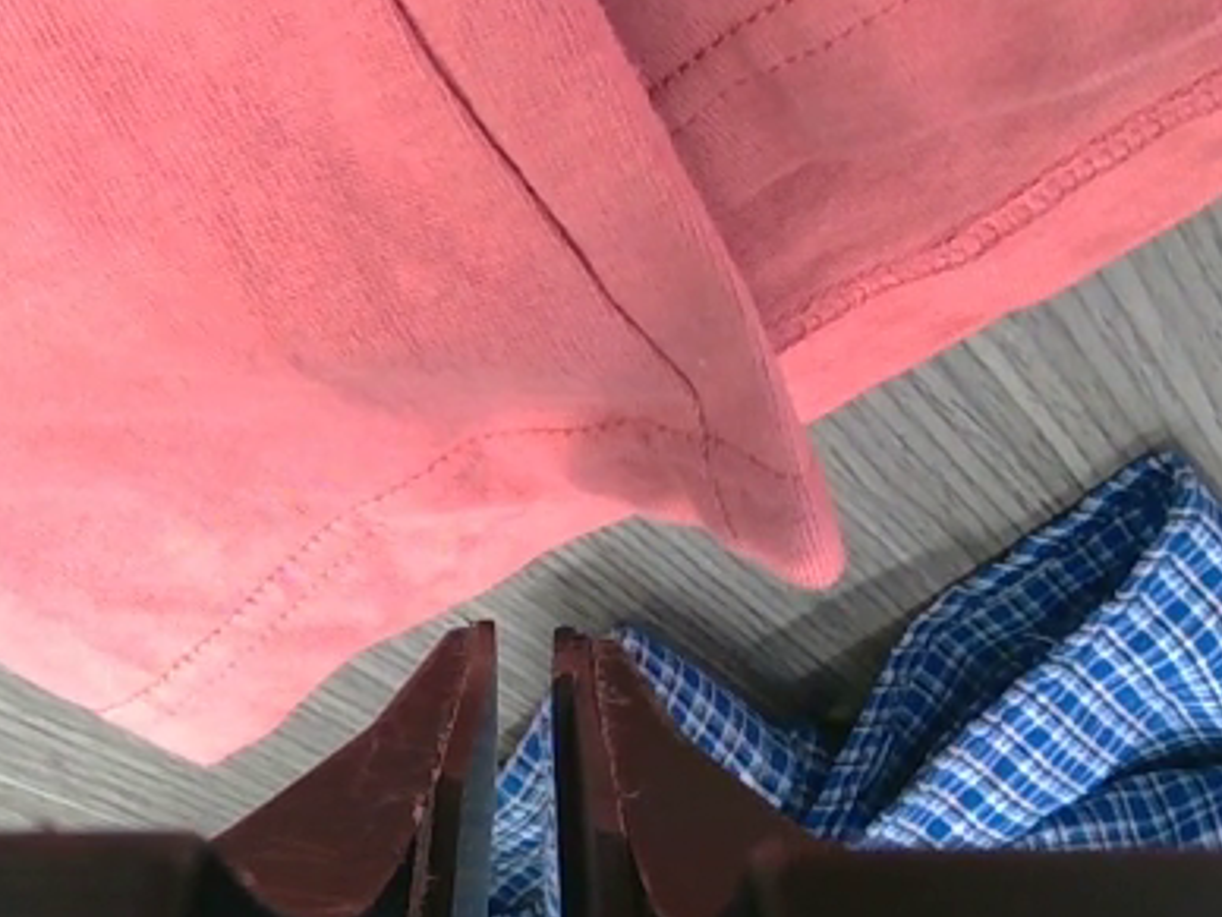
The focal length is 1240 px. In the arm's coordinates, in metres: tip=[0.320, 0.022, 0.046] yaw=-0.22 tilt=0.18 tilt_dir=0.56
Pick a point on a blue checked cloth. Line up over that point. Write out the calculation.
Blue checked cloth: at (1119, 688)
Where the gripper would land: (510, 529)
Error right in the picture ~ 0.095 m
Error up in the picture ~ -0.037 m
Picture right, in the arm's axes = (cos(yaw), sin(yaw)) = (cos(-0.22), sin(-0.22)) = (0.976, -0.218)
Picture up, in the arm's axes = (-sin(yaw), cos(yaw)) = (0.218, 0.976)
Move = error right * picture right + error up * picture up = 0.095 * (0.976, -0.218) + (-0.037) * (0.218, 0.976) = (0.085, -0.057) m
Target = tip + move = (0.320, 0.022) + (0.085, -0.057) = (0.405, -0.035) m
Length of the move = sqrt(0.085**2 + (-0.057)**2) = 0.102 m
Lined up to begin with (within 0.02 m)? 0.102 >= 0.02, so no
